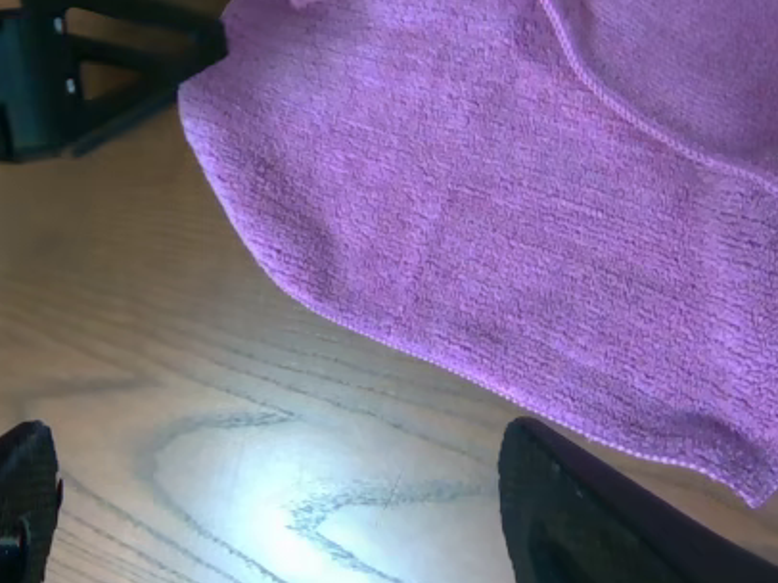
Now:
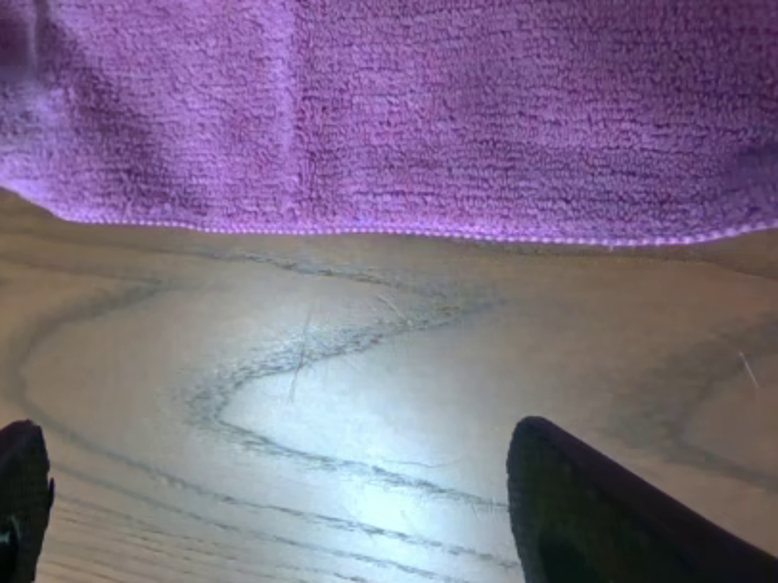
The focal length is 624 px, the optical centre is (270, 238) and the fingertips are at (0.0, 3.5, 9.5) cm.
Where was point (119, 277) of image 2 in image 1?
[261, 403]
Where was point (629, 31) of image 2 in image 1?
[649, 312]
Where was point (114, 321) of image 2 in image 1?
[245, 434]
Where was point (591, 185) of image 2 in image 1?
[591, 395]
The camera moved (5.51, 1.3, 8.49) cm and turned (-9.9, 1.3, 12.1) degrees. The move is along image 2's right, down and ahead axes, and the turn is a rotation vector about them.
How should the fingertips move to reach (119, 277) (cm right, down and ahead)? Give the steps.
Same point in image 1: (261, 403)
Lens distortion: small
With the camera's turn undone = (261, 403) rotated by (9.9, -1.3, -12.1) degrees = (270, 292)
Shift in x = 270 - 119 = 151 px
Pixels from centre = 270 - 270 = 0 px
Depth = (focal length * move right - pixels from centre * move ahead) / shift = (624 * 5.51 - 0 * 8.49) / 151 = (3438.24 - 0) / 151 = 3438.24 / 151 = 22.8 cm
Right of the camera = (x - centre x) * depth / focal length = (119 - 270) * 22.8 / 624 = -5.5 cm
Down from the camera = (y - centre y) * depth / focal length = (277 - 238) * 22.8 / 624 = 1.4 cm
Offset = (right, down, depth) - fingertips = (-5.5, 1.4, 22.8) - (0.0, 3.5, 9.5) = (-5.5, -2.1, 13.3) cm
Between the fingers? no
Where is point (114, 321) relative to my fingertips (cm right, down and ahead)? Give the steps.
Same point in image 1: (245, 434)
Lens distortion: small
With the camera's turn undone = (245, 434) rotated by (9.9, -1.3, -12.1) degrees = (261, 324)
Shift in x = 261 - 114 = 147 px
Pixels from centre = 261 - 270 = -9 px
Depth = (focal length * move right - pixels from centre * move ahead) / shift = (624 * 5.51 - (-9) * 8.49) / 147 = (3438.24 - (-76.41)) / 147 = 3514.65 / 147 = 23.9 cm
Right of the camera = (x - centre x) * depth / focal length = (114 - 270) * 23.9 / 624 = -6.0 cm
Down from the camera = (y - centre y) * depth / focal length = (321 - 238) * 23.9 / 624 = 3.2 cm
Offset = (right, down, depth) - fingertips = (-6.0, 3.2, 23.9) - (0.0, 3.5, 9.5) = (-6.0, -0.3, 14.4) cm
Between the fingers? no
